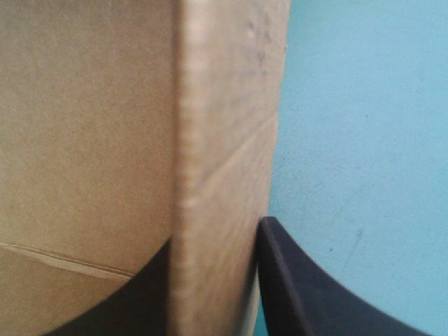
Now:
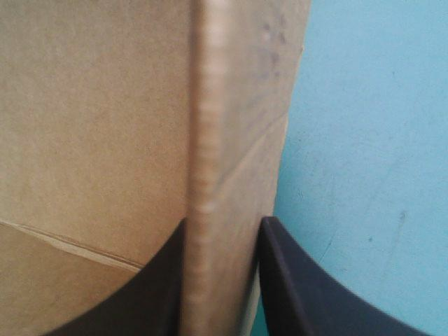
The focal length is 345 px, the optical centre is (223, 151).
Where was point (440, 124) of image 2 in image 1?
[399, 163]
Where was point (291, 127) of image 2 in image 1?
[278, 146]
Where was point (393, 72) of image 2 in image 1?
[366, 115]
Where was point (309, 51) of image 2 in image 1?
[301, 88]
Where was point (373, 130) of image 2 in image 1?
[344, 159]
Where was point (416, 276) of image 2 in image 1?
[365, 284]
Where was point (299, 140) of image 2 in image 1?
[283, 158]
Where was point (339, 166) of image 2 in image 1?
[313, 184]
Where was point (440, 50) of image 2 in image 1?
[406, 104]
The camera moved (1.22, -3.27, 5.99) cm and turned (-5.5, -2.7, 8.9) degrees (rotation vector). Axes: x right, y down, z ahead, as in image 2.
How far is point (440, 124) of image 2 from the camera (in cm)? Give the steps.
Same point in image 1: (399, 163)
Lens distortion: small
With the camera's turn undone = (399, 163) rotated by (5.5, 2.7, -8.9) degrees = (418, 100)
Parallax in y = 100 - 124 = -24 px
Pixels from centre = 100 - 151 = -51 px
Depth = (focal length * move down - pixels from centre * move ahead) / parallax = (345 * (-3.27) - (-51) * 5.99) / (-24) = (-1128.15 - (-305.49)) / (-24) = -822.66 / (-24) = 34.3 cm
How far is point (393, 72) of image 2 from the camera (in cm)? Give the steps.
Same point in image 1: (366, 115)
Lens distortion: small
With the camera's turn undone = (366, 115) rotated by (5.5, 2.7, -8.9) degrees = (378, 56)
Parallax in y = 56 - 72 = -16 px
Pixels from centre = 56 - 151 = -95 px
Depth = (focal length * move down - pixels from centre * move ahead) / parallax = (345 * (-3.27) - (-95) * 5.99) / (-16) = (-1128.15 - (-569.05)) / (-16) = -559.1 / (-16) = 34.9 cm
